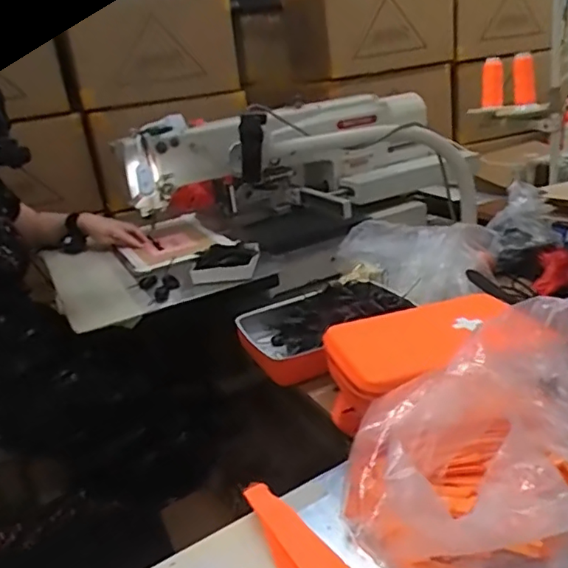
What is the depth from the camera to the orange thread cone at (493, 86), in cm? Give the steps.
Opposite edges: (492, 57), (492, 108)
Real size parallel to the image plane ≈ 12.2 cm
Apparent size = 108 − 57 = 51 px
Focal length ≈ 560 px
Distance = focal length × real size / apparent size = 560 × 12.2 / 51 = 134.0 cm
